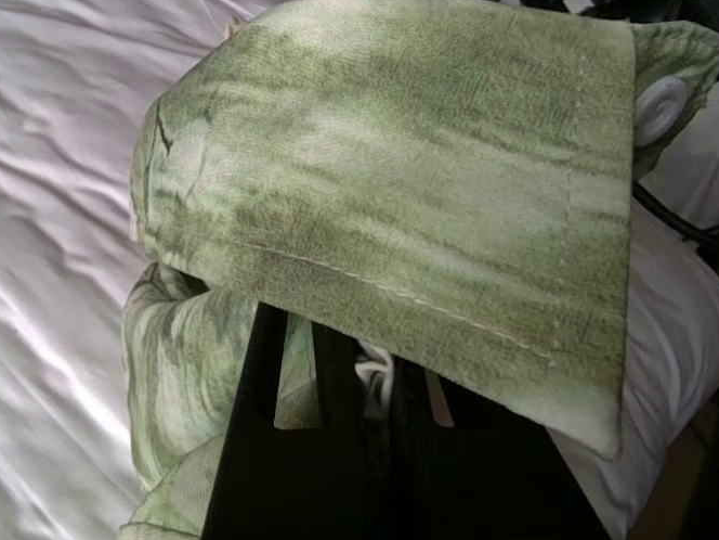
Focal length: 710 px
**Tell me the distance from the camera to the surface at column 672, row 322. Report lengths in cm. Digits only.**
65.9

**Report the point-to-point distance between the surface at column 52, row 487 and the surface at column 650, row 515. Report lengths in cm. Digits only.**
45.0

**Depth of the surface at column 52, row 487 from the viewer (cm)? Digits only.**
38.8

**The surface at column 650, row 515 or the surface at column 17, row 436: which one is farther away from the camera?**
surface at column 650, row 515

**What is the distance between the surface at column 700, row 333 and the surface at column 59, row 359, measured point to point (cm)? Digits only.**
55.6

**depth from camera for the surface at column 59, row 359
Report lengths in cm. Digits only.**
43.2

